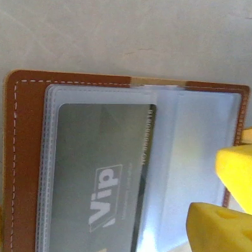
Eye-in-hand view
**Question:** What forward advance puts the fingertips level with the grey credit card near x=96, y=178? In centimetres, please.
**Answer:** 2.0 centimetres

